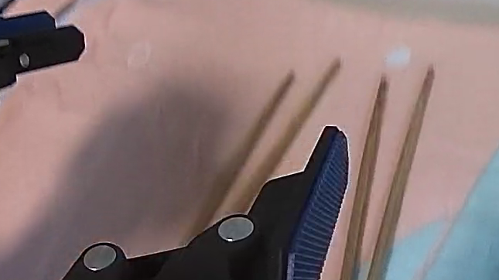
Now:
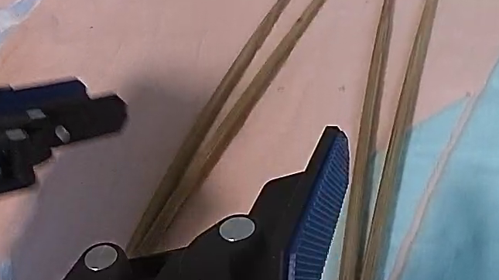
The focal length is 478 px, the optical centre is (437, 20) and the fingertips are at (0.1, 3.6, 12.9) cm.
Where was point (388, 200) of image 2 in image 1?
out of view
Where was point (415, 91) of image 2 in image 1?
[399, 204]
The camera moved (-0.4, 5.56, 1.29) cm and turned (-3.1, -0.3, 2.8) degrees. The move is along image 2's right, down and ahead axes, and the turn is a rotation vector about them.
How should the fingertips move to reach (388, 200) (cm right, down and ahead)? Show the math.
Same point in image 1: out of view, so can't triangulate
Depth by eye ≈ 19.9 cm
Right of the camera ≈ -2.1 cm
Down from the camera ≈ 8.0 cm
From the fingertips = (right, down, depth) - fingertips = (-2.1, 8.0, 19.9) - (0.1, 3.6, 12.9) = (-2.2, 4.4, 7.0) cm
Would closing now pinch that exact spot? no
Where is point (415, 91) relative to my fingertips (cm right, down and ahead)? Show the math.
Same point in image 1: (399, 204)
Lens distortion: too large to triangulate
Depth by eye ≈ 24.8 cm
Right of the camera = (x - centre x) · depth / focal length = (415 - 437) · 24.8 / 478 = -1.1 cm
Down from the camera = (y - centre y) · depth / focal length = (91 - 20) · 24.8 / 478 = 3.7 cm
From the fingertips = (right, down, depth) - fingertips = (-1.1, 3.7, 24.8) - (0.1, 3.6, 12.9) = (-1.2, 0.1, 11.9) cm
Would closing now pinch that exact spot? no
